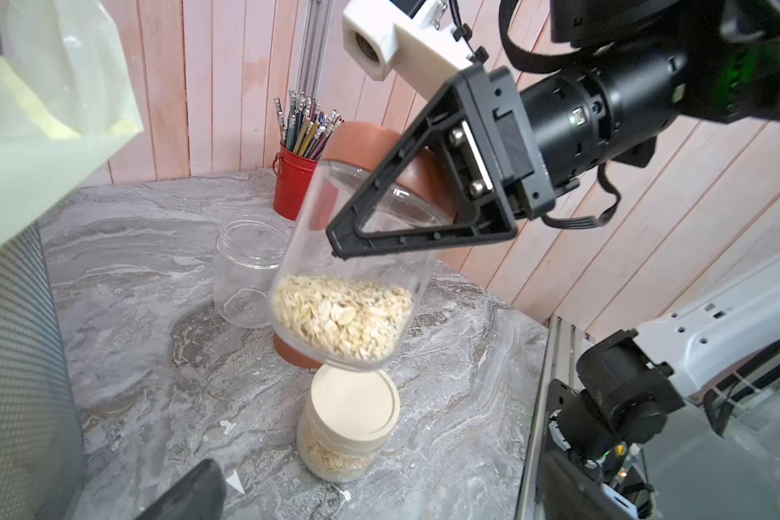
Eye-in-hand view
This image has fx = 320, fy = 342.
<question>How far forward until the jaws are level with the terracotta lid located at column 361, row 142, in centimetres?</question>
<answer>About 10.2 centimetres.</answer>
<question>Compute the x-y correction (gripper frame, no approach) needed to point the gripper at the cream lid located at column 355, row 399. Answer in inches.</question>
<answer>Go 0.9 inches left and 4.2 inches down.</answer>
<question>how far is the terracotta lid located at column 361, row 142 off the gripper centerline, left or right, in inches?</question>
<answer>Probably 0.4 inches left.</answer>
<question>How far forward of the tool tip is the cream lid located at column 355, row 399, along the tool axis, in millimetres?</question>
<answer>Roughly 134 millimetres.</answer>
